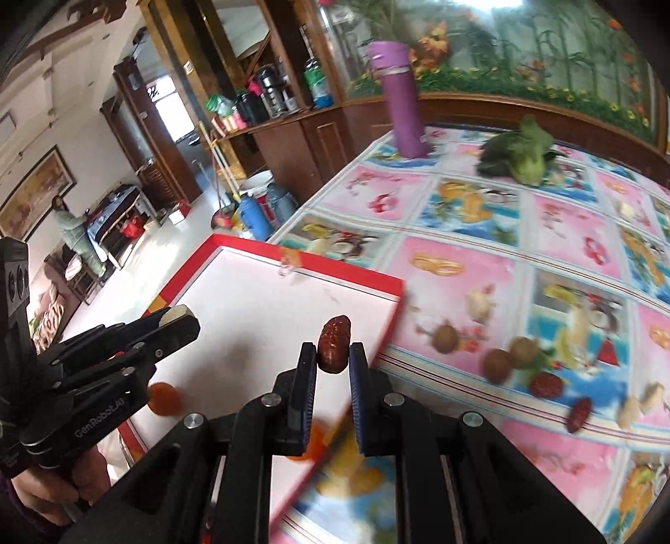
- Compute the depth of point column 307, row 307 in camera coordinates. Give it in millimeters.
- 240 millimeters
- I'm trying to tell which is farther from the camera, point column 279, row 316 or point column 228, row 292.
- point column 228, row 292
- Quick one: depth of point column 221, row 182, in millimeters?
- 2071 millimeters
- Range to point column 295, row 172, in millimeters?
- 1547 millimeters
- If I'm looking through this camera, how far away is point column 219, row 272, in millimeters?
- 306 millimeters
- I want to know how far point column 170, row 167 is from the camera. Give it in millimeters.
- 2748 millimeters
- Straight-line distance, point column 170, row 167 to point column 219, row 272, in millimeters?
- 3488 millimeters
